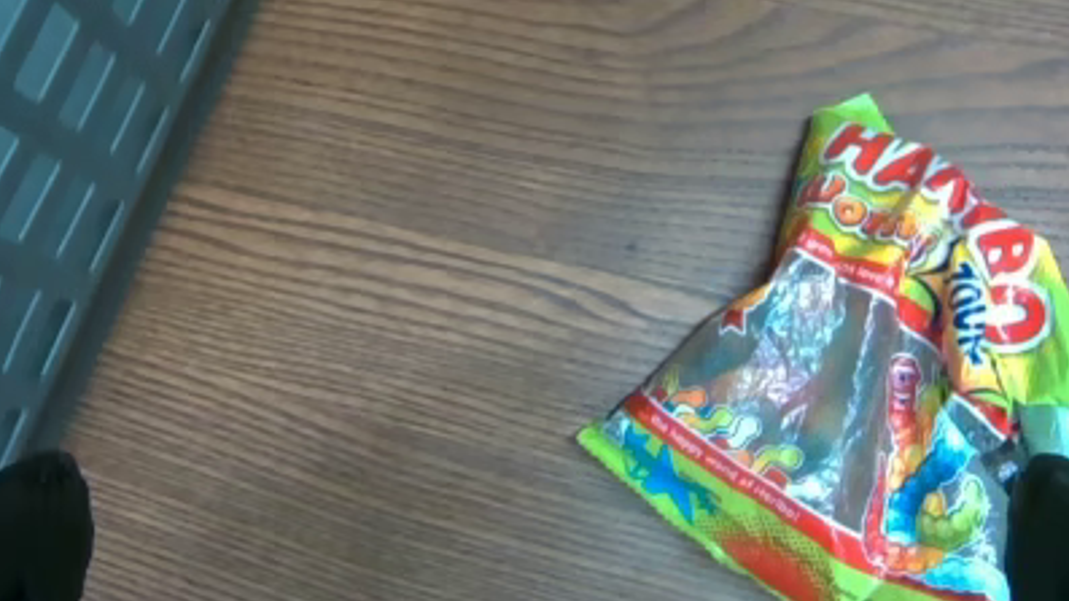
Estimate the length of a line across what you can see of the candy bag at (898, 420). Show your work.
Real size: about 13.4 cm
Edge pixels: (774, 590), (1033, 238)
Size in the image = sqrt((1033 - 774)^2 + (590 - 238)^2) = 437 px
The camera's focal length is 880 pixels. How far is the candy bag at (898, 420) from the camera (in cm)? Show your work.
Depth = focal length * real size / size in the image = 880 * 13.4 / 437 = 27.0 cm
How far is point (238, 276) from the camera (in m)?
0.34
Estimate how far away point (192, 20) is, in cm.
30.2
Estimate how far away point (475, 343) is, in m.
0.32
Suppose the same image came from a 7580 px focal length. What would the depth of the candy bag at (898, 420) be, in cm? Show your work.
Depth = focal length * real size / size in the image = 7580 * 13.4 / 437 = 232.4 cm
